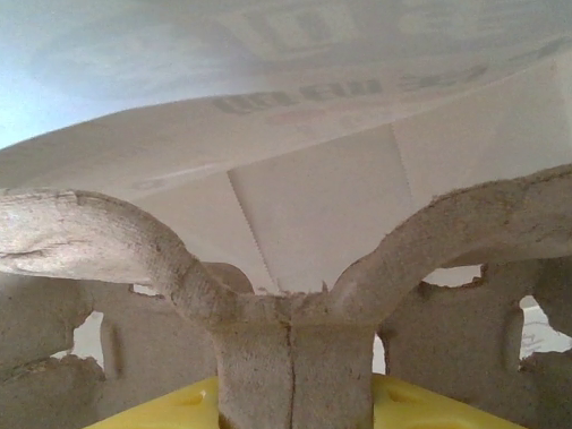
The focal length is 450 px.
1. Which is further into the scene, the pulp carrier at column 287, row 344 or the surface at column 93, row 37?
surface at column 93, row 37
2. The surface at column 570, row 301 — depth? [millimetres]
106
3. Tell me the distance from the viewpoint to the surface at column 103, row 315. [millimetres]
108
4. Which is the more faraway one, the surface at column 509, row 298 or the surface at column 413, row 202?
surface at column 413, row 202
5. Tell me the distance from the camera to the surface at column 284, row 269. [millimetres]
223
